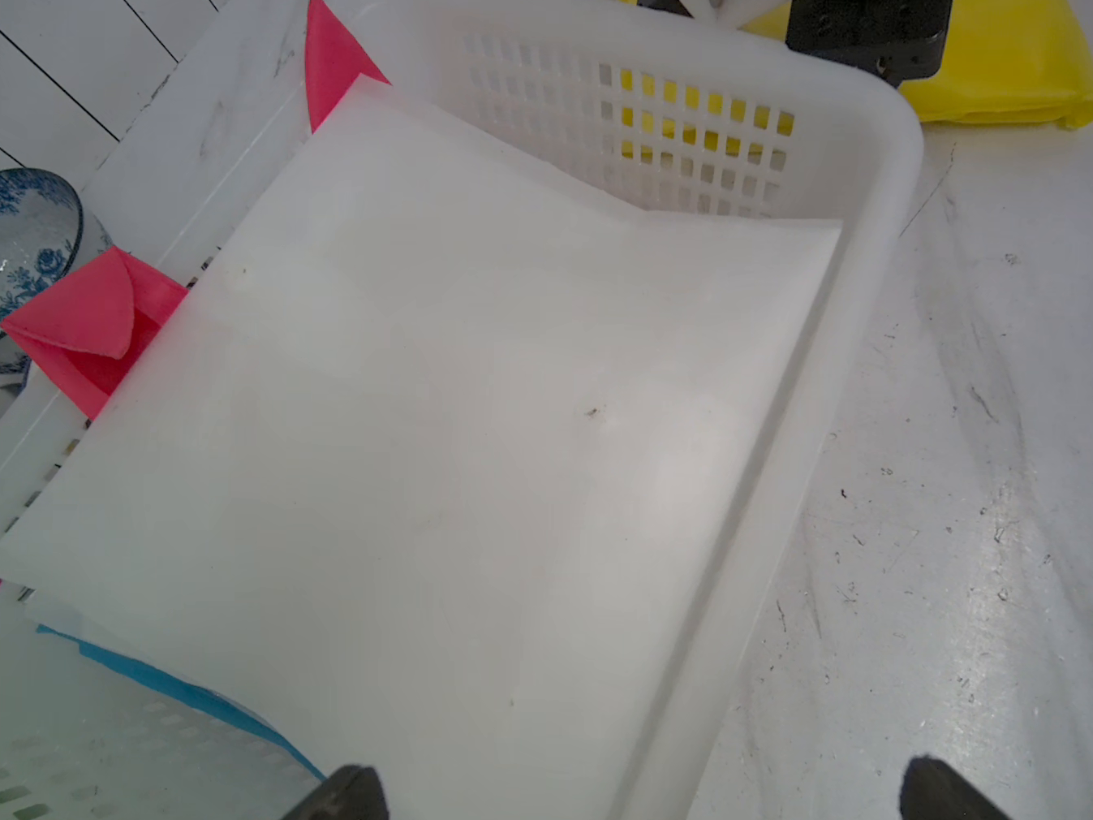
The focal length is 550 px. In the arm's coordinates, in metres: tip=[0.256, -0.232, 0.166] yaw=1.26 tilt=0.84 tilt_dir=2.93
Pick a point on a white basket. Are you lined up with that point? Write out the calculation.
White basket: at (54, 798)
Spot straight below the gripper: (640, 749)
Offset right in the image ~ -0.184 m
Offset up in the image ~ -0.015 m
Image right, in the arm's axes = (cos(yaw), sin(yaw)) = (cos(1.26), sin(1.26)) = (0.306, 0.952)
Image up, in the arm's axes = (-sin(yaw), cos(yaw)) = (-0.952, 0.306)
Move = offset right * image right + offset up * image up = -0.184 * (0.306, 0.952) + (-0.015) * (-0.952, 0.306) = (-0.042, -0.180) m
Target = tip + move = (0.256, -0.232) + (-0.042, -0.180) = (0.214, -0.412) m
Length of the move = sqrt((-0.042)**2 + (-0.180)**2) = 0.185 m
Lined up (within 0.02 m)? 0.185 >= 0.02, so no
